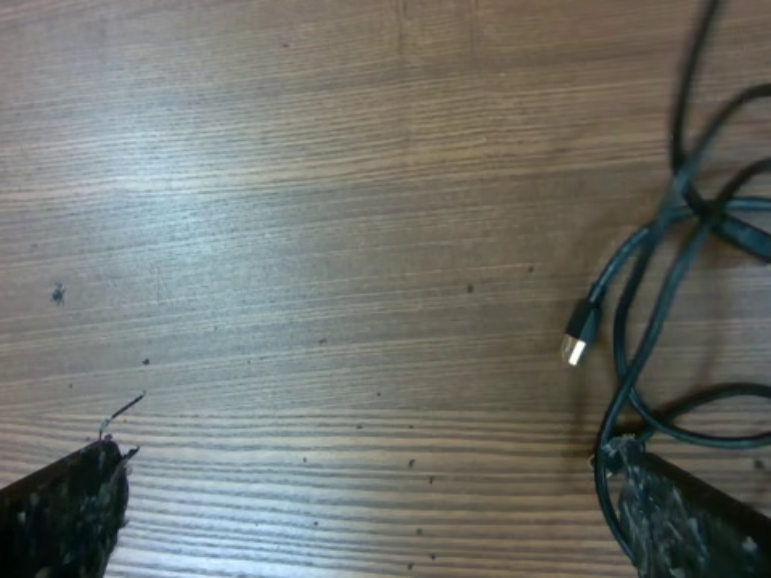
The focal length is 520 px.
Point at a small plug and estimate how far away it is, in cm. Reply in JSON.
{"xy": [582, 328], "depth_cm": 25.7}
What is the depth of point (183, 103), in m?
0.279
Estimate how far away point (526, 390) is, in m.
0.266
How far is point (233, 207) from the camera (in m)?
0.279
